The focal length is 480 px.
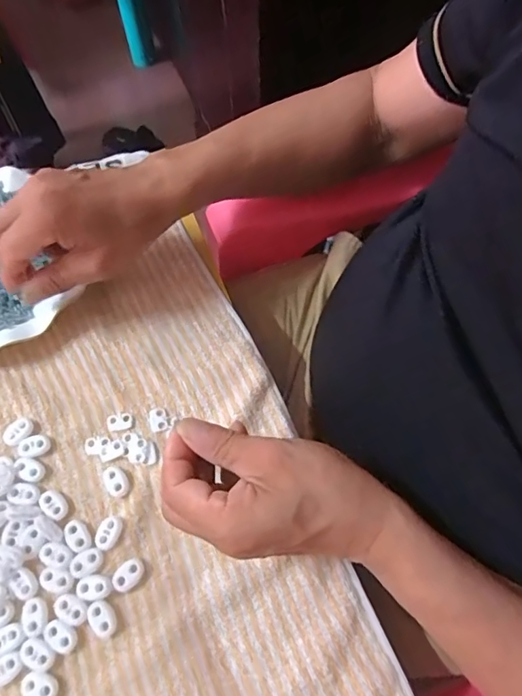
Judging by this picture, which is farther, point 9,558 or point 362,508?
point 9,558

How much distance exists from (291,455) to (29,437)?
0.680ft

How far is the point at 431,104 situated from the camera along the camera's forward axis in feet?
1.17

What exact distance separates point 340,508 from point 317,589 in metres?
0.10

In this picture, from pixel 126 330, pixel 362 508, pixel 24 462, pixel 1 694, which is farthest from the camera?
pixel 126 330

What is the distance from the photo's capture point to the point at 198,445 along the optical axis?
0.28 metres

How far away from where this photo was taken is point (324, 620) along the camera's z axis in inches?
12.28

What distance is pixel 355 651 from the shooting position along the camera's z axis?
1.004 ft

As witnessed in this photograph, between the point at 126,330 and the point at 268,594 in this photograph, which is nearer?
the point at 268,594

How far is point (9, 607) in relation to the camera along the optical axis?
312 millimetres

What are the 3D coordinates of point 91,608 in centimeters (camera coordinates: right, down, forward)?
(-11.0, 16.8, 31.2)

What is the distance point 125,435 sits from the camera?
1.178ft

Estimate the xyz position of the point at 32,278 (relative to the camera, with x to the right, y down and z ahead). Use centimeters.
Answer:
(-16.3, -5.0, 34.4)

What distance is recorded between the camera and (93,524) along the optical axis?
335mm

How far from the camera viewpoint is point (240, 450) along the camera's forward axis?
273 millimetres

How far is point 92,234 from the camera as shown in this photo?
13.04 inches

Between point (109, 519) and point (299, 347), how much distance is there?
221 mm

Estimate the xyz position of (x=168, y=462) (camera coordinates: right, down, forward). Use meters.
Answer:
(-0.054, 0.066, 0.279)

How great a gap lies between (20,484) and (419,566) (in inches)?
10.65

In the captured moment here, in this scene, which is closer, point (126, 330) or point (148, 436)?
point (148, 436)

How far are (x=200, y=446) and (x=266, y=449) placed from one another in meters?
0.04

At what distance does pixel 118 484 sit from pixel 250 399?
11.3 centimetres

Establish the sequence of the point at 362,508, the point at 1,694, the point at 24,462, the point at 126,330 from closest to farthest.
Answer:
the point at 362,508
the point at 1,694
the point at 24,462
the point at 126,330
